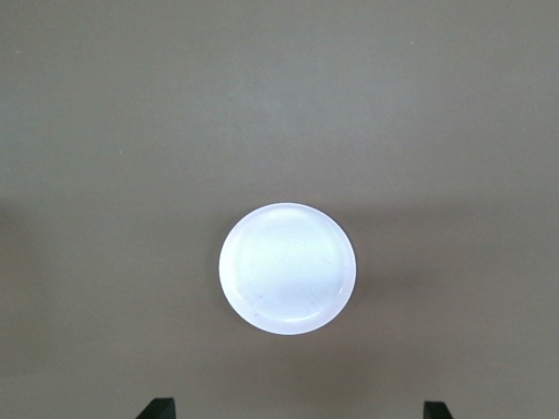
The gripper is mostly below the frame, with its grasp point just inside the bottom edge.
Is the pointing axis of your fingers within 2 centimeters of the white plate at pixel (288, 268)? No
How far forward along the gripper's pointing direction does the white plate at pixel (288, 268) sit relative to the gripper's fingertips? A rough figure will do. 42 centimeters
